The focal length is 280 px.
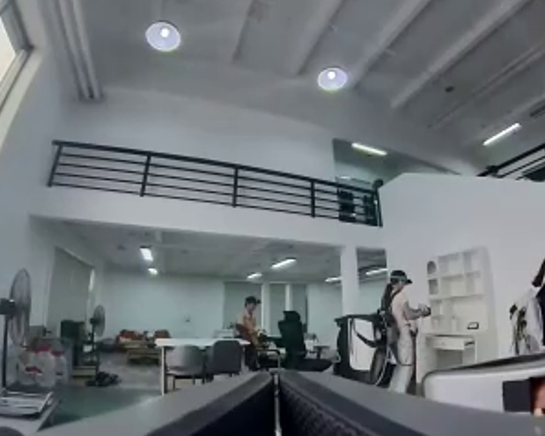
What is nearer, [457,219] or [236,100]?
[457,219]

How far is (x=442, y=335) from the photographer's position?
306.8 cm

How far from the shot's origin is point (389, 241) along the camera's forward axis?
14.625ft

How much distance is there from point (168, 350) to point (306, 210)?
2.979 metres

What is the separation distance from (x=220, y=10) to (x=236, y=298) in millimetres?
5911

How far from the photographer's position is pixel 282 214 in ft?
13.745

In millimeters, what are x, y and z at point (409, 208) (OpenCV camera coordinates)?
(2159, -156, 4123)

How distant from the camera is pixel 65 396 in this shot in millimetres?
2346

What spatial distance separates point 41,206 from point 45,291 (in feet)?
4.469

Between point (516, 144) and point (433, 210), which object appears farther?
point (516, 144)

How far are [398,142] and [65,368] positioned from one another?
6996mm

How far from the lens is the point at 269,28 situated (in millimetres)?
4054

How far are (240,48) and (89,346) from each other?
6.260 metres

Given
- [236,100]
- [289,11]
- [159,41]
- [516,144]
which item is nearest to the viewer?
[159,41]

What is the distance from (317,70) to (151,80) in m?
2.999

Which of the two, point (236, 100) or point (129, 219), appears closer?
point (129, 219)

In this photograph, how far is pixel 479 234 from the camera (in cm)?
293.4

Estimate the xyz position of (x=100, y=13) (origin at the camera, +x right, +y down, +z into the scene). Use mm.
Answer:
(-2559, -3124, 3241)

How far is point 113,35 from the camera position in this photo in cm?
363.8

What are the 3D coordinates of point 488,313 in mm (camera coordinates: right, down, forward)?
(2467, 1063, 2595)

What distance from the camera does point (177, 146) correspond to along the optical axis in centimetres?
407.3

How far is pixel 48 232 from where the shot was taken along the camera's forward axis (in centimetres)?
345.0

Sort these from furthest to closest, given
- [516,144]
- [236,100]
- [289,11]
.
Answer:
[516,144] > [236,100] > [289,11]
